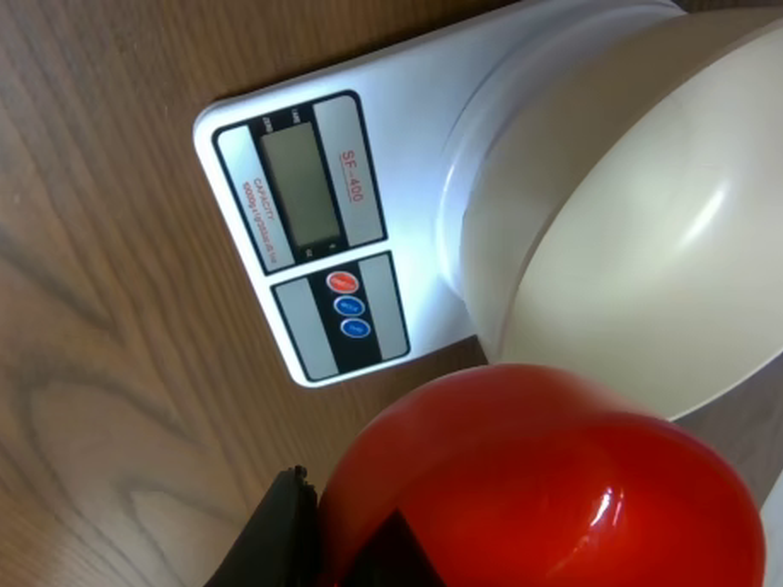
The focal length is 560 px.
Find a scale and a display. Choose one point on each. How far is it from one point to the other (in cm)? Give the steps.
Scale: at (348, 154), depth ≈ 21.3 cm
Display: at (295, 168), depth ≈ 21.2 cm
Gap in the image plane ≈ 2.1 cm
Depth gap = 21.3 - 21.2 = 0.1 cm
Straight-line distance = √(gap in the image plane² + depth gap²) = √(2.1² + 0.1²) = 2.1 cm
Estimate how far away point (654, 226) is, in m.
0.252
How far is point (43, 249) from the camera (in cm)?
22.0
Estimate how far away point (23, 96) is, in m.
0.186
